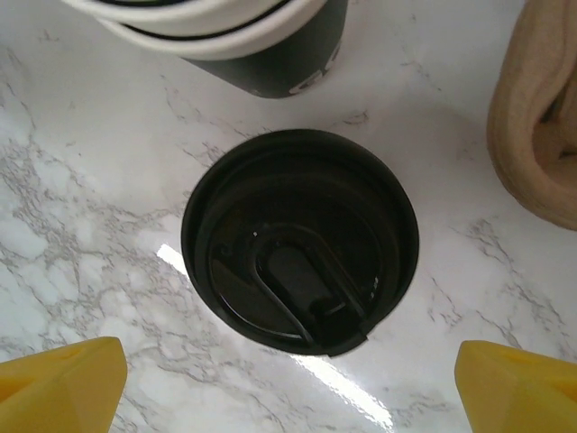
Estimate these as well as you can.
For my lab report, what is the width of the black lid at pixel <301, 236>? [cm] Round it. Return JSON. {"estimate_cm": 8}
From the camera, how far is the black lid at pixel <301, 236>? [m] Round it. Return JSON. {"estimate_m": 0.12}
